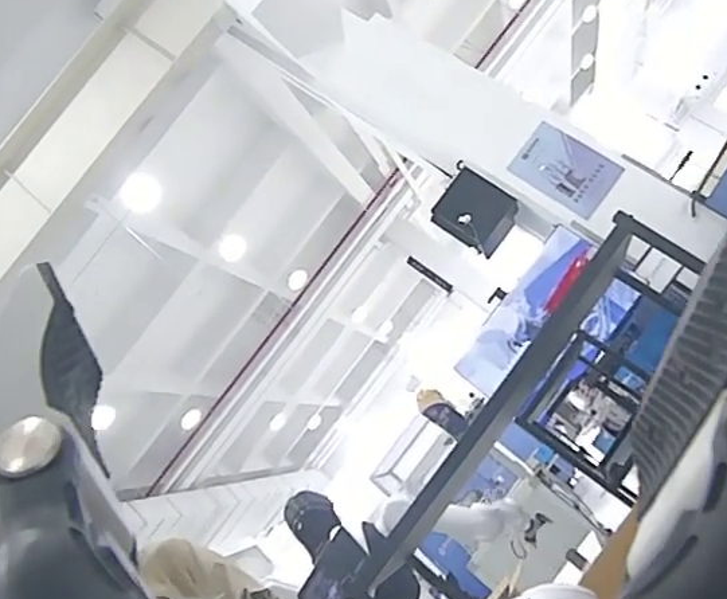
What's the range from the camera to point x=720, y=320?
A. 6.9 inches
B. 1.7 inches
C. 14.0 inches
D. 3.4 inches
D. 3.4 inches

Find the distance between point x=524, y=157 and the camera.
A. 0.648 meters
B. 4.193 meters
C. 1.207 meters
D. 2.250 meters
B. 4.193 meters

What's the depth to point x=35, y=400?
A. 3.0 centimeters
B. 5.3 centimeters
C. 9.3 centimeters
C. 9.3 centimeters

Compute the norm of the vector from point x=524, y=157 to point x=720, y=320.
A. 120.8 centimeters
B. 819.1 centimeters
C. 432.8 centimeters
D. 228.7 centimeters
C. 432.8 centimeters

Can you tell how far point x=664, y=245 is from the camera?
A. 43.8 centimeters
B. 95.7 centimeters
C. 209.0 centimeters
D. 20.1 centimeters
B. 95.7 centimeters

